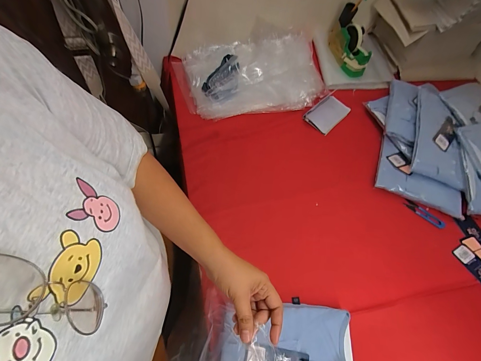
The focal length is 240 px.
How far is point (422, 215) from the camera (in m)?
0.619
